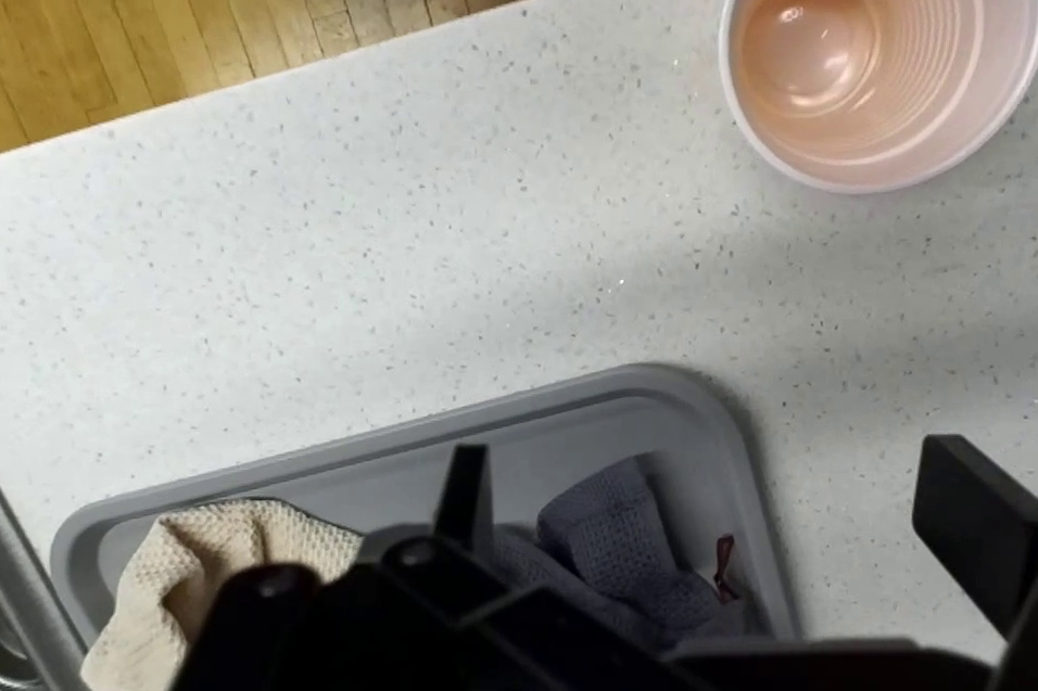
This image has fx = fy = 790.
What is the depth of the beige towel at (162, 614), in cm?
48.0
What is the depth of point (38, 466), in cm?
46.4
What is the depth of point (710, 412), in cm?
39.0
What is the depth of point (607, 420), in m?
0.411
